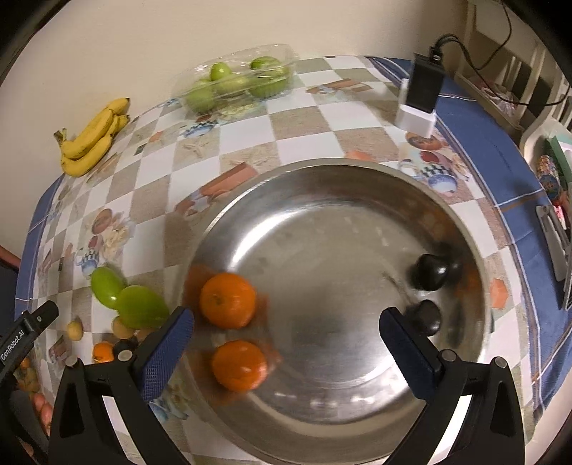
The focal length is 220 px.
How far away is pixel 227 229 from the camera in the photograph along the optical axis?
16.8cm

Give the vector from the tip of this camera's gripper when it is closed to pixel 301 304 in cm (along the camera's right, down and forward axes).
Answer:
(1.1, 0.7, 3.1)

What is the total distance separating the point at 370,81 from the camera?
264 mm

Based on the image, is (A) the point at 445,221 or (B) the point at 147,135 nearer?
(A) the point at 445,221

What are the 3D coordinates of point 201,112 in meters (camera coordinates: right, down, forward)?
(-0.132, -0.210, 0.281)

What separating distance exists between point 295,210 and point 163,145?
23.8cm

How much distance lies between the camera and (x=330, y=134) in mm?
222

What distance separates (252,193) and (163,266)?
11.3cm

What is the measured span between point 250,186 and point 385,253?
12.0 centimetres

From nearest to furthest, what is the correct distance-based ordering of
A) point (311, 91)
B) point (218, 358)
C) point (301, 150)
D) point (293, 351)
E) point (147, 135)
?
1. point (218, 358)
2. point (293, 351)
3. point (301, 150)
4. point (311, 91)
5. point (147, 135)

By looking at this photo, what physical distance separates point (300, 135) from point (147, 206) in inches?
7.78

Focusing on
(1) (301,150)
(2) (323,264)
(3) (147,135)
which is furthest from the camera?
(3) (147,135)

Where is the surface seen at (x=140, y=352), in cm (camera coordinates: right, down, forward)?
(-5.6, 4.1, 6.4)

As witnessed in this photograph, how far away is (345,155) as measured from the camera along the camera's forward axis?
0.680 feet

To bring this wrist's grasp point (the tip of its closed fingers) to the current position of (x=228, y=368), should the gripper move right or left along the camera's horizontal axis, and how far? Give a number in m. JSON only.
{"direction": "left", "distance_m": 0.038}

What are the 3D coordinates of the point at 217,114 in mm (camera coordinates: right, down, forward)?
(-99, -194, 270)

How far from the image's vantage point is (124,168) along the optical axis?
26.5cm

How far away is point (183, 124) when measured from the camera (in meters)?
0.28

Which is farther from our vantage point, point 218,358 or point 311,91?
point 311,91

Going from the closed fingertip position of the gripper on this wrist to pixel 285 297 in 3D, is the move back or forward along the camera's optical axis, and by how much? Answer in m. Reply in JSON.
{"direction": "forward", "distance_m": 0.035}

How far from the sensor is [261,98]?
0.27 metres

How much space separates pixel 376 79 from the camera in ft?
0.88

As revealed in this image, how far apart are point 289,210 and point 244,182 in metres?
0.06

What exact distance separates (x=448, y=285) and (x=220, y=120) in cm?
32.7

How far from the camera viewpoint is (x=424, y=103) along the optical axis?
0.18m

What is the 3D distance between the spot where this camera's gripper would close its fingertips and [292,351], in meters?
0.05

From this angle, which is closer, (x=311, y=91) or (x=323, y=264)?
(x=323, y=264)
